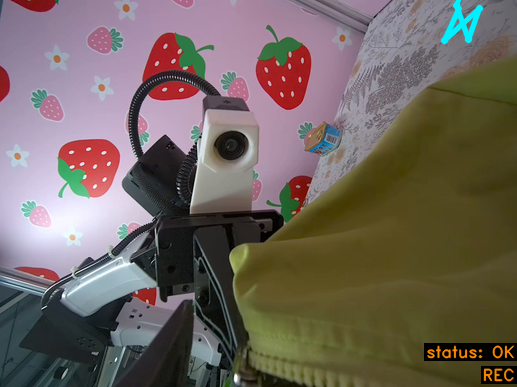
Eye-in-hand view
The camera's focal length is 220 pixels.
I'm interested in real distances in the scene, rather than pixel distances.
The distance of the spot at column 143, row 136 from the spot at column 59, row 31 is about 33.8cm.
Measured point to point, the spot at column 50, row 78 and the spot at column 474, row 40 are 92.2cm apart.
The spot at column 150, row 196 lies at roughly 21.4cm from the camera.
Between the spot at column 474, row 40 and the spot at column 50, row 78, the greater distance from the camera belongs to the spot at column 50, row 78.
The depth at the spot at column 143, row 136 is 63.5cm.
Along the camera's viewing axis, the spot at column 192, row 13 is 59.7cm out.
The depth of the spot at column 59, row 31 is 56.7cm.
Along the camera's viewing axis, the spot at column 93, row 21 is 57.2cm out.
